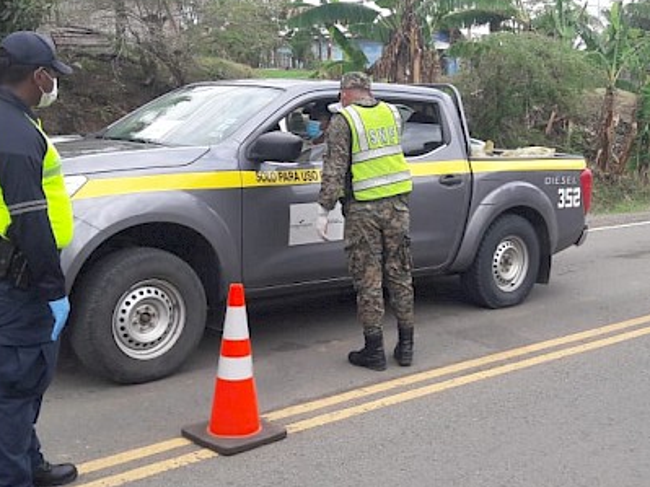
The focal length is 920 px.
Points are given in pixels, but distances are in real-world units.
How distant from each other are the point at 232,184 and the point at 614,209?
41.8 feet

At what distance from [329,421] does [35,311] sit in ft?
6.32

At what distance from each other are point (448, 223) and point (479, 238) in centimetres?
38

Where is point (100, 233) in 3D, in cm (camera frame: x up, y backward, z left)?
(5, -520, 126)

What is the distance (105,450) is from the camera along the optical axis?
4.58 meters

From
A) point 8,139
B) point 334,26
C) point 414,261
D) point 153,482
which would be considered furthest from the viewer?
point 334,26

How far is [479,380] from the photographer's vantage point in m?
5.78

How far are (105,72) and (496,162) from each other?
34.7ft

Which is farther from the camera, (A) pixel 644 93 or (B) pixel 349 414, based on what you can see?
(A) pixel 644 93

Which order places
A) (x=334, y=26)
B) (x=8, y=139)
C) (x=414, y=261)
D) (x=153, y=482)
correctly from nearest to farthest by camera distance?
(x=8, y=139), (x=153, y=482), (x=414, y=261), (x=334, y=26)

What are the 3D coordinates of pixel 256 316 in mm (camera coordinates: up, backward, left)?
(-574, -7213, 534)

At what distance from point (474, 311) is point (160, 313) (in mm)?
3027

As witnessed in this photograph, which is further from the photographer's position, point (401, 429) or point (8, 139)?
point (401, 429)

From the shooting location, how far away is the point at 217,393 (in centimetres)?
463

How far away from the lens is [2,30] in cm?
988

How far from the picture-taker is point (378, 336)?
234 inches

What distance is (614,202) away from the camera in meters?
17.8

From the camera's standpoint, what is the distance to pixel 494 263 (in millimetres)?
7609

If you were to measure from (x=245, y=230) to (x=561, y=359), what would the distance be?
93.2 inches

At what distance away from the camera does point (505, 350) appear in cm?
647

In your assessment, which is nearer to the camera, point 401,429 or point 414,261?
point 401,429

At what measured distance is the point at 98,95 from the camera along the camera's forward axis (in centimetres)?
1585

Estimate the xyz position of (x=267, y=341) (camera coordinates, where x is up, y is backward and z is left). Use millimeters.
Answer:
(-699, -6581, 406)
